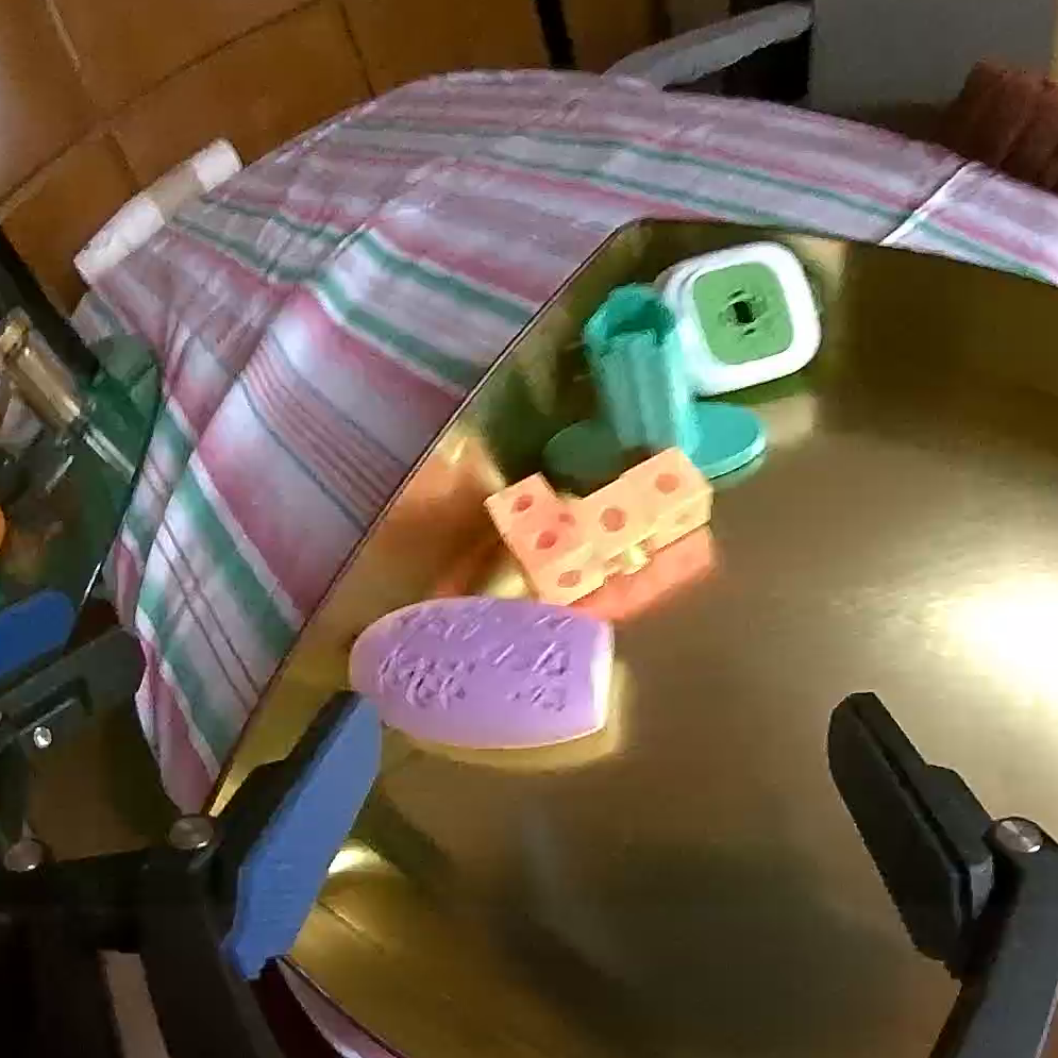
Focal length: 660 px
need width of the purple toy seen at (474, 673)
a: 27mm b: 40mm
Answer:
b
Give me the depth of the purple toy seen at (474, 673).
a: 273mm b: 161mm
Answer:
b
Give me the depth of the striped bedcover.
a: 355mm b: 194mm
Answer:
a
